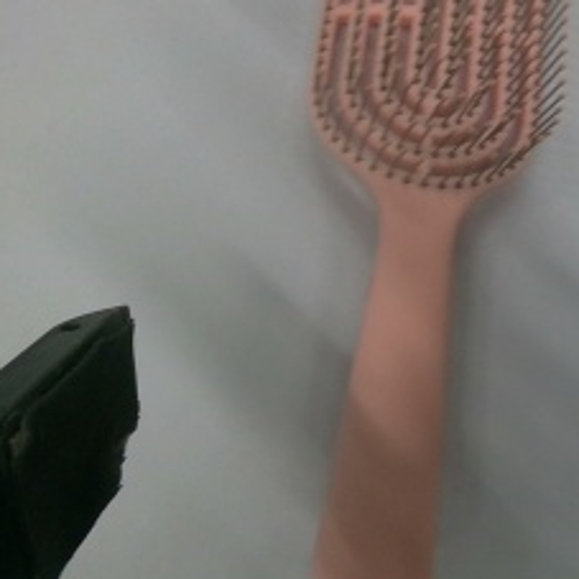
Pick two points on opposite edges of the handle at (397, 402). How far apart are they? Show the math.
Physical span ~ 2.4 cm
Opposite edges: (348, 398), (445, 406)
Apparent span = sqrt((445 - 348)**2 + (406 - 398)**2) = 97 px
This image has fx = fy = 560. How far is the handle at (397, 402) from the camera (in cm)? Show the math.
Depth = focal length * physical span / apparent span = 560 * 2.4 / 97 = 13.9 cm
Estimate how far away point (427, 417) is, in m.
0.136
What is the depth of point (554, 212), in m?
0.168
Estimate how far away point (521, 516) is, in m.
0.156
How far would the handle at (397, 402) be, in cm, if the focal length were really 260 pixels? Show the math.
Depth = focal length * physical span / apparent span = 260 * 2.4 / 97 = 6.4 cm
